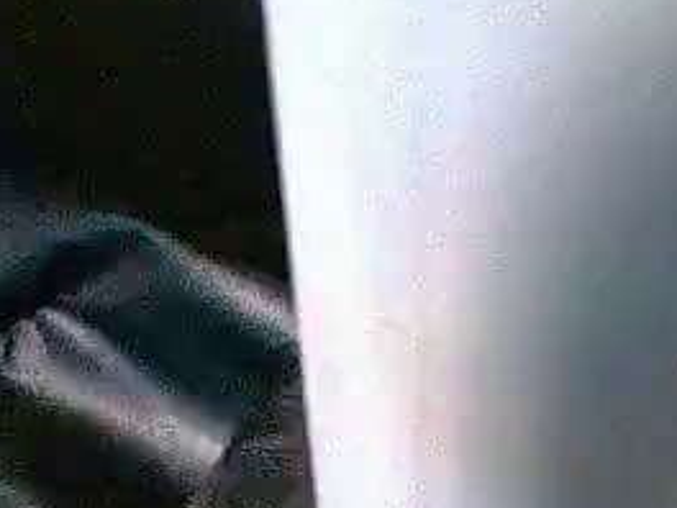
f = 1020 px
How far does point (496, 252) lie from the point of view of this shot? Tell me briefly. Approximately 46 mm.
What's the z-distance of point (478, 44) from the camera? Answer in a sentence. It's roughly 42 mm from the lens.
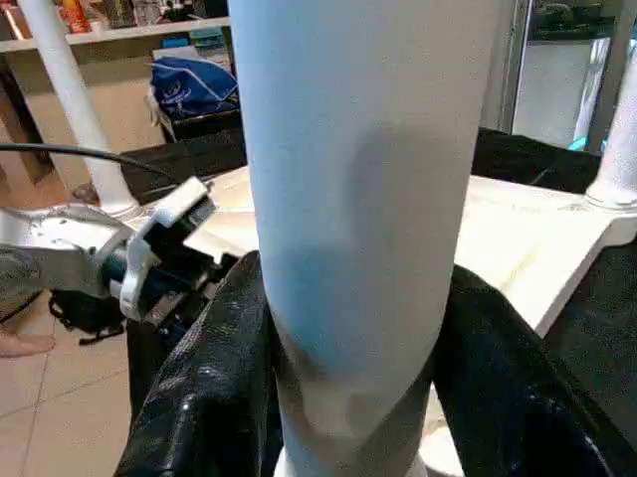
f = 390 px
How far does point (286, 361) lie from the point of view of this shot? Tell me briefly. Approximately 74 mm.
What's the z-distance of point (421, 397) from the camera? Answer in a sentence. It's roughly 79 mm from the lens.
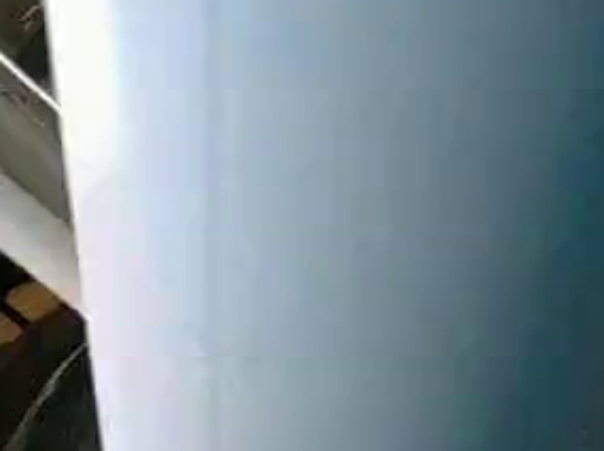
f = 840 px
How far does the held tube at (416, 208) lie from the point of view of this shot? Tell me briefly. Approximately 47 mm.
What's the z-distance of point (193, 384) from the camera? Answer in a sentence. It's roughly 55 mm from the lens.
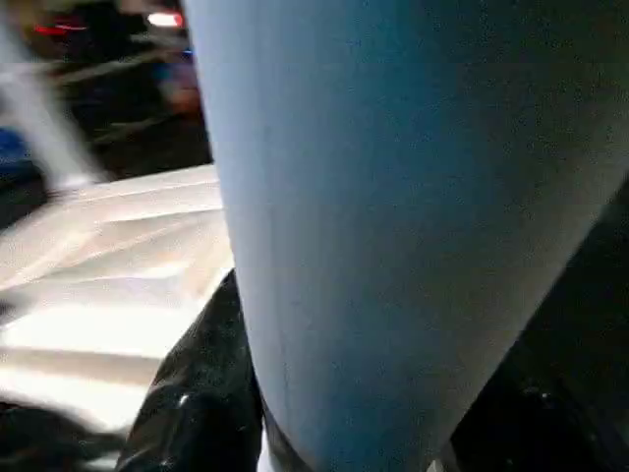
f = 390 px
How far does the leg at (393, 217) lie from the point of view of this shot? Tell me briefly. Approximately 43 mm.
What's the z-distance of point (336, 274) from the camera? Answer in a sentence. It's roughly 49 mm from the lens.
